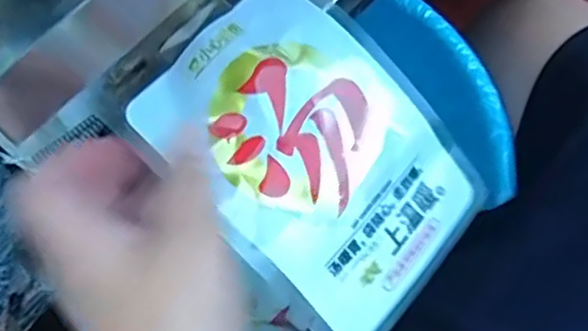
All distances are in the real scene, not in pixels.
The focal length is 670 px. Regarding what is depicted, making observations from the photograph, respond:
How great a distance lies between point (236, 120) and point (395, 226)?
0.09 metres

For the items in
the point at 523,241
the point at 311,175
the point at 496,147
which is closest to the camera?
the point at 311,175

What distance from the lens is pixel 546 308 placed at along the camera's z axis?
36.8 centimetres

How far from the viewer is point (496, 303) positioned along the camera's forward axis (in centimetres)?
39.0

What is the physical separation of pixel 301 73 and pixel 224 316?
0.12 m

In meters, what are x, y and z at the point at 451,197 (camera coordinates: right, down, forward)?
(0.082, 0.016, 0.354)

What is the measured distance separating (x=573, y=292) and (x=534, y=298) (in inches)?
0.80

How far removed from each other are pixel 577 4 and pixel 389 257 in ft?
1.23

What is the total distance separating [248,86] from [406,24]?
10.75 inches

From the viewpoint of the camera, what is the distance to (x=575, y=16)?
1.902 ft

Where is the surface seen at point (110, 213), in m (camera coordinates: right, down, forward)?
(-0.081, 0.021, 0.293)

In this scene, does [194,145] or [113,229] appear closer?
[113,229]

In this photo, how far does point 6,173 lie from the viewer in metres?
0.35

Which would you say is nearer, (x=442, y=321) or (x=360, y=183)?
(x=360, y=183)

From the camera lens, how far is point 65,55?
12.86 inches

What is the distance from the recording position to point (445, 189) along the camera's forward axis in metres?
0.35

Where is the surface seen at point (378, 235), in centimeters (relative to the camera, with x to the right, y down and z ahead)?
(4.1, 3.4, 32.7)

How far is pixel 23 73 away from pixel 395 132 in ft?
0.60

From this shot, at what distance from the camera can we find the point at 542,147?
53.2 centimetres

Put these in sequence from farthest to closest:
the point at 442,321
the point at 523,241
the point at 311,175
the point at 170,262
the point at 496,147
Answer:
the point at 496,147 → the point at 523,241 → the point at 442,321 → the point at 311,175 → the point at 170,262

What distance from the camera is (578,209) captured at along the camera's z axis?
0.46 m

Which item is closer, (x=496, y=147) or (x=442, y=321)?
(x=442, y=321)

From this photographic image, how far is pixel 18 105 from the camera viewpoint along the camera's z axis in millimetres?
309
